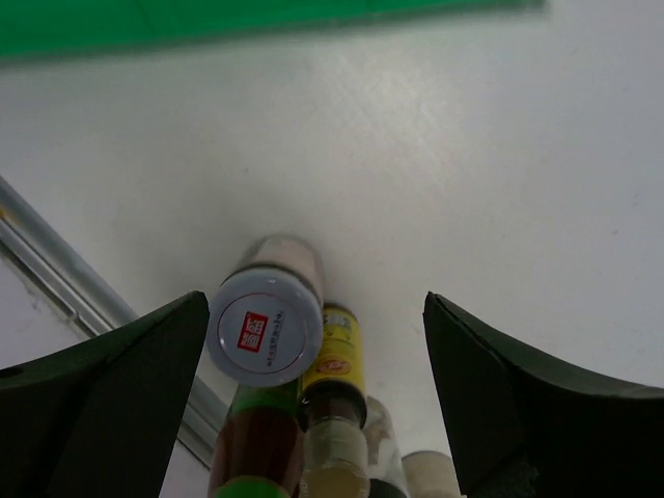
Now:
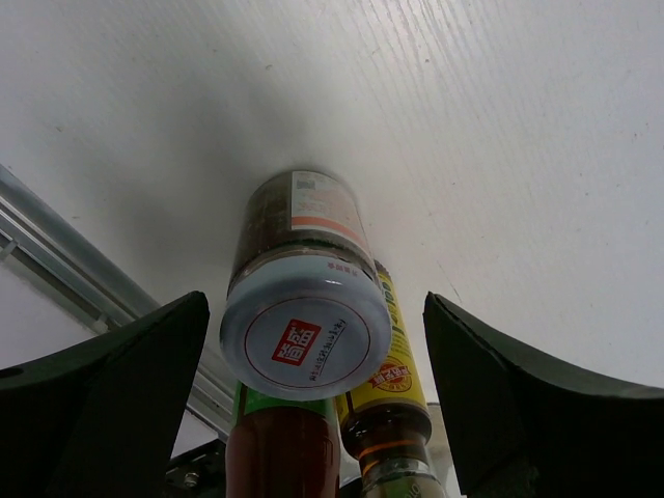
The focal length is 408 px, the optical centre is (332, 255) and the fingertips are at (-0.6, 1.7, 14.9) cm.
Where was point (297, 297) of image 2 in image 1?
[249, 293]
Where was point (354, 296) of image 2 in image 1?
[287, 291]
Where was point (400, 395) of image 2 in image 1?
[339, 376]
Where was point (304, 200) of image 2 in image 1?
[271, 249]
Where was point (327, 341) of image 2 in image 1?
[274, 330]
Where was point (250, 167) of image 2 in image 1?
[242, 234]
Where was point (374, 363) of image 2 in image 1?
[312, 348]
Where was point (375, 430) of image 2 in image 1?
[315, 398]
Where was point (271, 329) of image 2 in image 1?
[234, 321]
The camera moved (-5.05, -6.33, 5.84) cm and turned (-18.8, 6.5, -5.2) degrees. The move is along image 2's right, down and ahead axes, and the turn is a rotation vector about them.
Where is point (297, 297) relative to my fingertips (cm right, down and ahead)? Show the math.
In image 1: (249, 293)
Lens distortion: small
With the camera's turn undone = (249, 293) rotated by (18.8, -6.5, 5.2) degrees = (199, 146)
Disparity in y = 146 - 297 = -151 px
Pixels from centre = 146 - 255 = -109 px
Depth = (focal length * move down - pixels from centre * move ahead) / disparity = (408 * (-6.33) - (-109) * 5.84) / (-151) = (-2582.64 - (-636.56)) / (-151) = -1946.08 / (-151) = 12.9 cm
Right of the camera = (x - centre x) * depth / focal length = (297 - 332) * 12.9 / 408 = -1.1 cm
Down from the camera = (y - centre y) * depth / focal length = (297 - 255) * 12.9 / 408 = 1.3 cm
Offset = (right, down, depth) - fingertips = (-1.1, 1.3, 12.9) - (-0.6, 1.7, 14.9) = (-0.5, -0.4, -2.0) cm
Between the fingers? no
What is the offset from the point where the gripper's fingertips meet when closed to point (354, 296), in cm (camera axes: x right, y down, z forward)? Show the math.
In image 1: (287, 291)
Lens distortion: small
With the camera's turn undone = (287, 291) rotated by (18.8, -6.5, 5.2) degrees = (240, 148)
Disparity in y = 148 - 296 = -148 px
Pixels from centre = 148 - 255 = -107 px
Depth = (focal length * move down - pixels from centre * move ahead) / disparity = (408 * (-6.33) - (-107) * 5.84) / (-148) = (-2582.64 - (-624.88)) / (-148) = -1957.76 / (-148) = 13.2 cm
Right of the camera = (x - centre x) * depth / focal length = (354 - 332) * 13.2 / 408 = 0.7 cm
Down from the camera = (y - centre y) * depth / focal length = (296 - 255) * 13.2 / 408 = 1.3 cm
Offset = (right, down, depth) - fingertips = (0.7, 1.3, 13.2) - (-0.6, 1.7, 14.9) = (1.3, -0.4, -1.7) cm
Between the fingers? maybe
